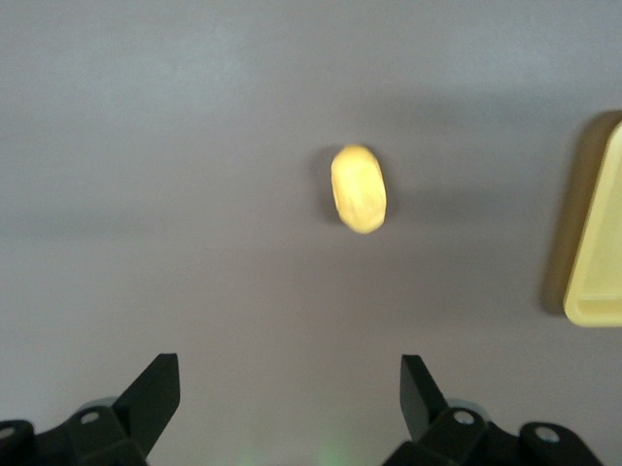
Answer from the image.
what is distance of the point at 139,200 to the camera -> Somewhere near 42.6 centimeters.
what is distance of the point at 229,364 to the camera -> Somewhere near 51.2 centimeters.
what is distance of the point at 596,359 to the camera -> Somewhere near 50.5 centimeters.
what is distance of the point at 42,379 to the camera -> Somewhere near 52.5 centimeters.
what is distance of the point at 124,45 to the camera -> Somewhere near 36.6 centimeters.
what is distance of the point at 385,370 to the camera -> Somewhere near 51.4 centimeters.
